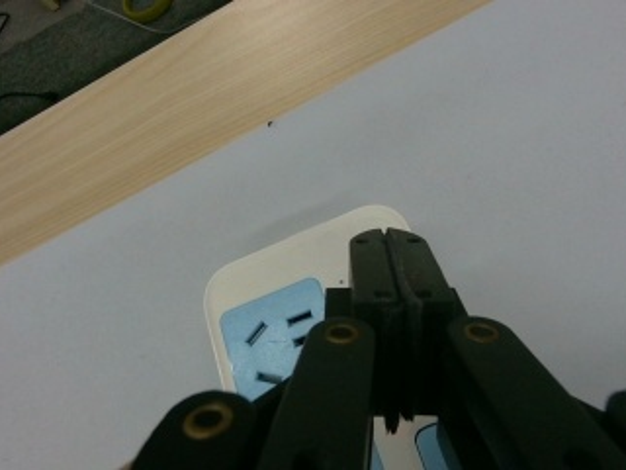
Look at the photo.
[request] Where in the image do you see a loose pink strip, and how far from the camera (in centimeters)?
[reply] no loose pink strip visible
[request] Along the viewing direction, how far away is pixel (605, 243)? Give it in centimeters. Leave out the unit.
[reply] 13.5
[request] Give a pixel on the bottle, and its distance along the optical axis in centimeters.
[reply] not in this picture
